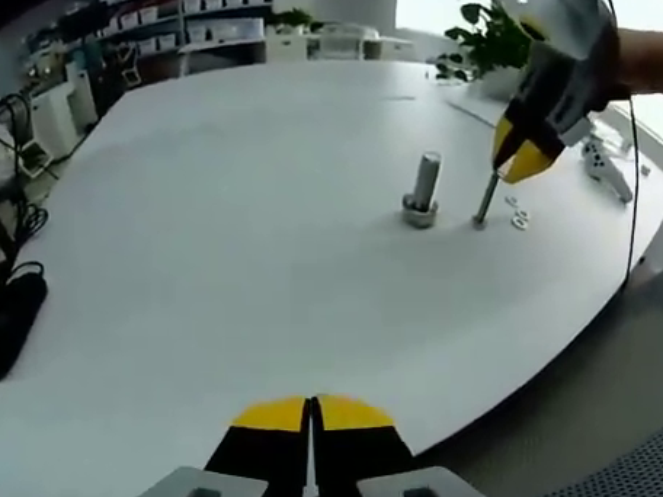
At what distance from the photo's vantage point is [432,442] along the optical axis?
0.475 ft

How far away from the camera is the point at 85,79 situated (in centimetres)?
234.1

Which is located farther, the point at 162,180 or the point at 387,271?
the point at 162,180

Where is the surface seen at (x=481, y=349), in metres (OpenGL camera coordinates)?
(0.108, -0.070, -0.191)

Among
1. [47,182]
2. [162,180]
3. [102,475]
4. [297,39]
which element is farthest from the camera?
[297,39]

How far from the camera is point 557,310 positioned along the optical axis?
0.711ft

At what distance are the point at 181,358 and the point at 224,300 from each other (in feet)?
0.180

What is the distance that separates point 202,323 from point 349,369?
10.5 cm

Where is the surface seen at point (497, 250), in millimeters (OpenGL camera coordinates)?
(163, -1, -269)

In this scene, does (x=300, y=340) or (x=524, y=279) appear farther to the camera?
(x=524, y=279)

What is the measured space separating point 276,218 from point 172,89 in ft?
2.514

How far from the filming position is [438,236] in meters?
0.278

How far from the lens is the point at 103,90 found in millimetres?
2725

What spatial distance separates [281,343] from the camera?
0.627 ft

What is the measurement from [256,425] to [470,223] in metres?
0.285

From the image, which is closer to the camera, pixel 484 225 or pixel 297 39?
pixel 484 225

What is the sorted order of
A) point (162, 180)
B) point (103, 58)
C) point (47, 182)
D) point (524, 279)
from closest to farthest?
point (524, 279)
point (162, 180)
point (47, 182)
point (103, 58)

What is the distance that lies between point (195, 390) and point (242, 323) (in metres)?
0.057

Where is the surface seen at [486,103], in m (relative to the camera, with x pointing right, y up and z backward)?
(0.448, 0.411, -0.727)

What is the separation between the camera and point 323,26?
8.221ft

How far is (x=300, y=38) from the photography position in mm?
2428

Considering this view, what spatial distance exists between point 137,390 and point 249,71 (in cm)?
98.3

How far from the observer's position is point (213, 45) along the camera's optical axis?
7.550ft
